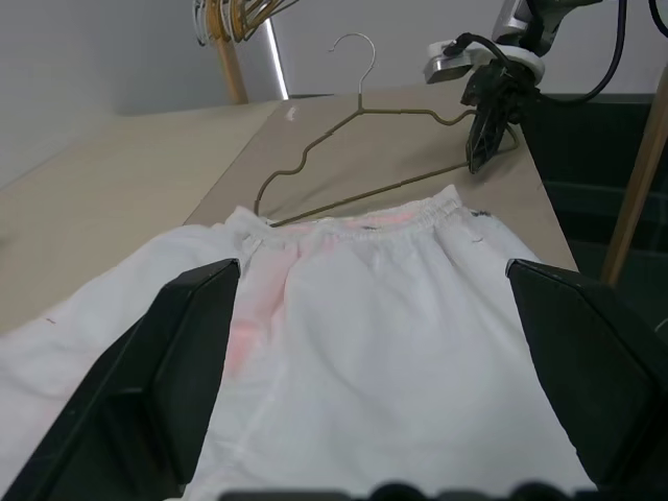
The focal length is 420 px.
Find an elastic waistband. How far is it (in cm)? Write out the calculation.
Location: (415, 214)
Opposite edges: (240, 229), (461, 206)
Apparent span = √((461 − 240)² + (229 − 206)²) = 222 px
True span ≈ 23.0 cm
Depth = focal length × true span / apparent span = 420 × 23.0 / 222 = 43.5 cm
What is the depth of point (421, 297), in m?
0.323
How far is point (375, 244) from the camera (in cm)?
38.7
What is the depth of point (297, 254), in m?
0.399
